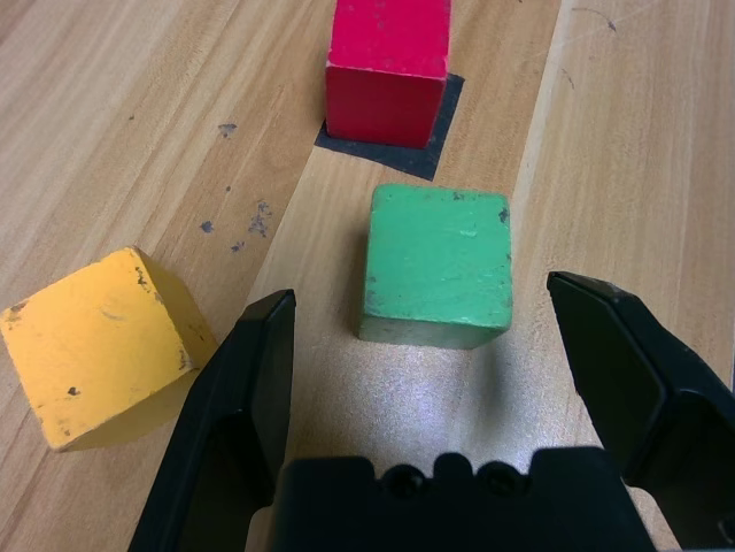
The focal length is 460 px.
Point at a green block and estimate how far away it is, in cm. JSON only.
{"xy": [436, 265], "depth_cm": 12.7}
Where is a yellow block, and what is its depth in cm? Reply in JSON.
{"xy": [101, 343], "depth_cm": 11.5}
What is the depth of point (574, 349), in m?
0.11
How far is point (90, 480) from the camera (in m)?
0.14
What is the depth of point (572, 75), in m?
0.20
